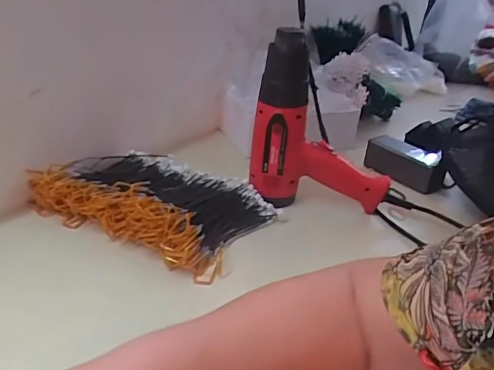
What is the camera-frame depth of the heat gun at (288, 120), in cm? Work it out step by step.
Opposite edges: (270, 42), (370, 214)
Physical span across the view ≈ 27.5 cm
Span in pixels = √((370 - 270)² + (214 - 42)²) = 199 px
Focal length ≈ 460 px
Distance from the camera = focal length · physical span / span in pixels = 460 · 27.5 / 199 = 63.6 cm
